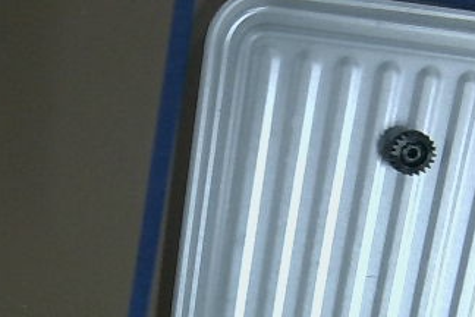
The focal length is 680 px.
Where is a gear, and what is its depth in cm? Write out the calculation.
Position in the image: (408, 151)
Opposite edges: (382, 138), (431, 162)
Size in pixels = sqrt((431 - 382)^2 + (162 - 138)^2) = 55 px
Actual size: about 2.6 cm
Depth = focal length * actual size / size in pixels = 680 * 2.6 / 55 = 32.1 cm
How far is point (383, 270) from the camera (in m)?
0.355
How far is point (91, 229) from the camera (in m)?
0.351
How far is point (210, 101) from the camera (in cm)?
33.4
